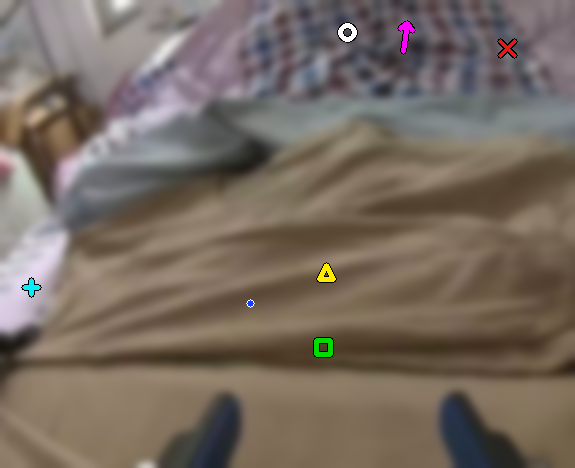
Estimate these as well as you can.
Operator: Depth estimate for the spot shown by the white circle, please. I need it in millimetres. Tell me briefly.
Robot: It's about 650 mm away.
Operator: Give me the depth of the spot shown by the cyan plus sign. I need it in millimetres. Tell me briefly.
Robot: Estimated at 494 mm.
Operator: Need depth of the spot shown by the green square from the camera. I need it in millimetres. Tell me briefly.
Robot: Somewhere near 181 mm.
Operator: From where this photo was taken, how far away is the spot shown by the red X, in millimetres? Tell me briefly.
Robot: I'd estimate 472 mm.
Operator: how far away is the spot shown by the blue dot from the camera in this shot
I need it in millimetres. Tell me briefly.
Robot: Around 225 mm.
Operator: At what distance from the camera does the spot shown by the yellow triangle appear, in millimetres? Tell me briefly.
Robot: 222 mm or so.
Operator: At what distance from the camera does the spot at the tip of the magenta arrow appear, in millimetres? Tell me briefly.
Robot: The depth is 587 mm.
